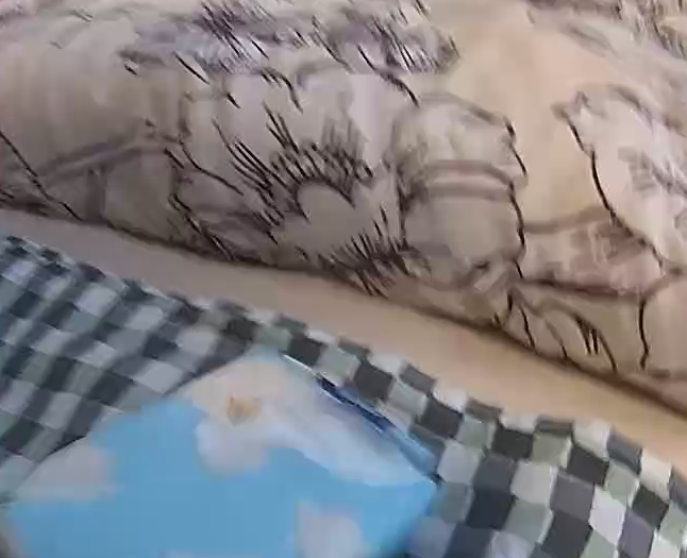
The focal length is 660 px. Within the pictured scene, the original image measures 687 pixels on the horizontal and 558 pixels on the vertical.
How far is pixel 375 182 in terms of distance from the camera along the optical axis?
0.602 ft

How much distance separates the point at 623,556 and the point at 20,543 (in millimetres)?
118

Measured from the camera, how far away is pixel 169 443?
0.337 ft

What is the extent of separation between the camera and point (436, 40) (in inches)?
8.29

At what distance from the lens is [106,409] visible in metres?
0.14

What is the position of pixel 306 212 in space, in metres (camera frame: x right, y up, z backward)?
(-0.010, 0.020, -0.194)

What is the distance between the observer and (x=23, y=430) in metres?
0.14

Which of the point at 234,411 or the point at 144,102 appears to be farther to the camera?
the point at 144,102

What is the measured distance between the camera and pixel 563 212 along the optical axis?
0.17 metres

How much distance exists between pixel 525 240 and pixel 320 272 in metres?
0.06

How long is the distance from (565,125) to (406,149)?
0.05 metres

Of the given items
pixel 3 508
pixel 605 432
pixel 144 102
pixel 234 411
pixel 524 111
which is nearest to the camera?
pixel 3 508

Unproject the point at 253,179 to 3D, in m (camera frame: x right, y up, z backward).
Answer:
(-0.026, 0.030, -0.197)

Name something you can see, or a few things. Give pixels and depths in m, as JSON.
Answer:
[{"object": "tissue pack", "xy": [213, 535], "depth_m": 0.093}]

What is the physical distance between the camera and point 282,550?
9.4cm

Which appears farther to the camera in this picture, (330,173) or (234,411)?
(330,173)

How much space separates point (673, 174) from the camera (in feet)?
0.54

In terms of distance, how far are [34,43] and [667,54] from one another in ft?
0.81
